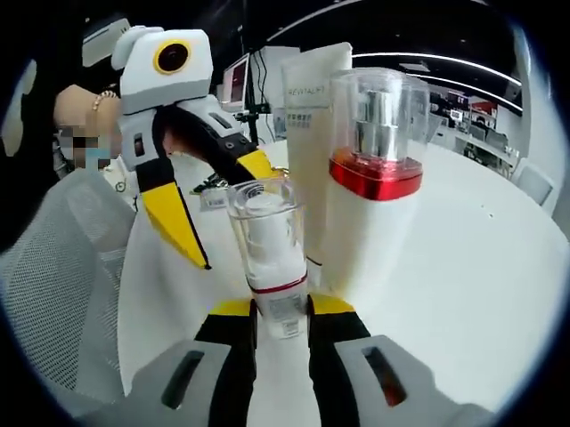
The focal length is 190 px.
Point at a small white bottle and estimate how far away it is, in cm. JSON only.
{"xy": [265, 213], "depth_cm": 7.0}
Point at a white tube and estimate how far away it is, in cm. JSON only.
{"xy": [307, 71], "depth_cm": 8.6}
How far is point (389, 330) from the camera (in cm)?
11.7
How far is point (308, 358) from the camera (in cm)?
11.0
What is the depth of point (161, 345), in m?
0.114
